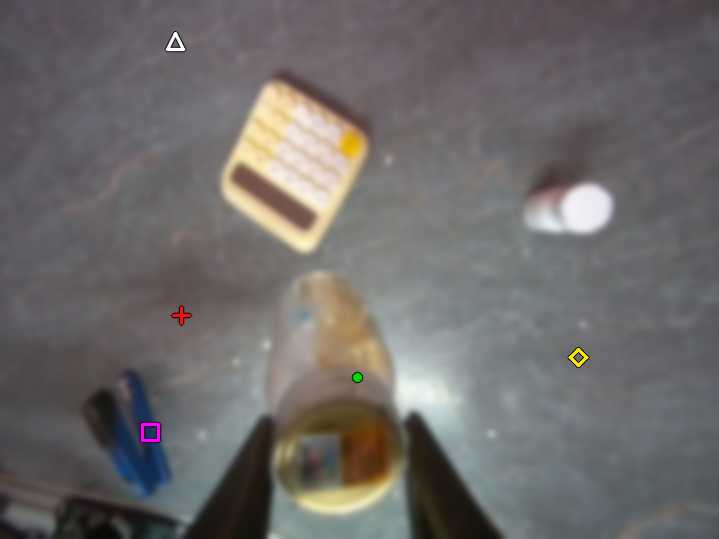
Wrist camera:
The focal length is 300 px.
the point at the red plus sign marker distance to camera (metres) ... 0.374
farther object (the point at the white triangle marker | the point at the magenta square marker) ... point at the magenta square marker
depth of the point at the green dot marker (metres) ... 0.089
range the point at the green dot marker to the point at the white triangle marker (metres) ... 0.421
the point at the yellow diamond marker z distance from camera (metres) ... 0.308
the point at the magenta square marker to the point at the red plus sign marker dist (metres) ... 0.167
